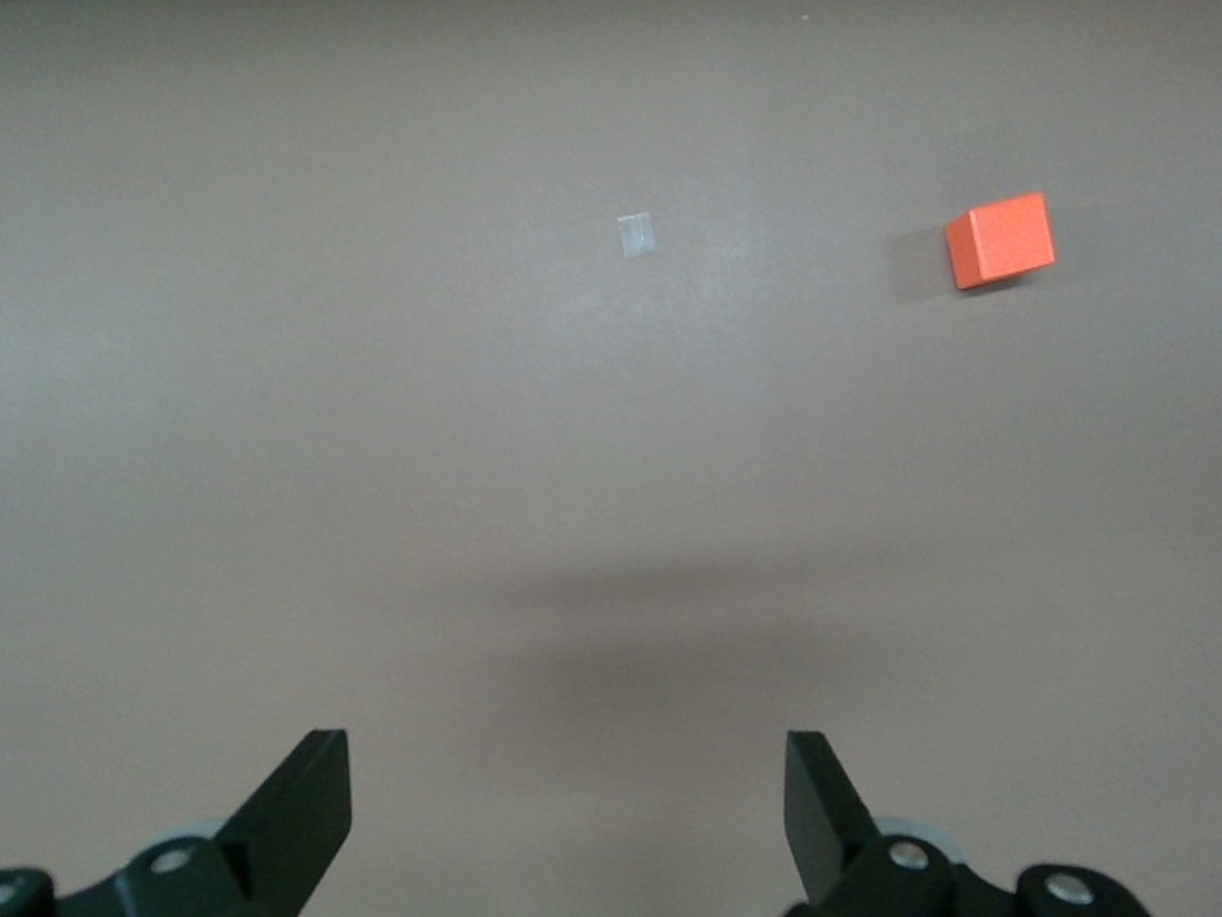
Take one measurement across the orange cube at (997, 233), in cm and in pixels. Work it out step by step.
Physical span ~ 5.0 cm
Edges: (990, 203), (1008, 275)
Span in pixels = sqrt((1008 - 990)**2 + (275 - 203)**2) = 74 px
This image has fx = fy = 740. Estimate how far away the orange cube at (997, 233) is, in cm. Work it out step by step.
Distance from the camera = focal length * physical span / span in pixels = 740 * 5.0 / 74 = 50.0 cm
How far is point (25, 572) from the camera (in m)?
0.621
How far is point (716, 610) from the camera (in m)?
0.581
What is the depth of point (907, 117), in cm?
53.6
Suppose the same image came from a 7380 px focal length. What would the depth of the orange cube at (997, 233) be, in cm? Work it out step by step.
Distance from the camera = focal length * physical span / span in pixels = 7380 * 5.0 / 74 = 498.6 cm
